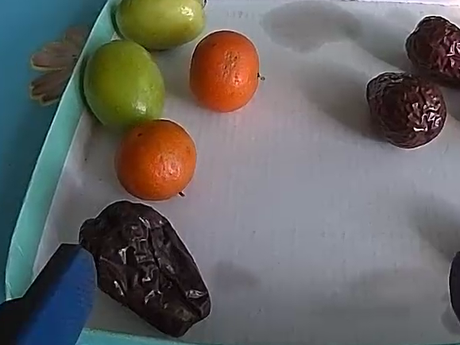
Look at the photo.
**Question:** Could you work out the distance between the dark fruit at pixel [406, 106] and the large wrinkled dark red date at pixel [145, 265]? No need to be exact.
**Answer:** 13 centimeters.

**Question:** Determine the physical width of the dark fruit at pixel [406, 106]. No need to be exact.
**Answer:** 3 centimeters.

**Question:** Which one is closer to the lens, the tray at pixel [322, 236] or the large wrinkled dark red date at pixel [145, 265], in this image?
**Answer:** The large wrinkled dark red date.

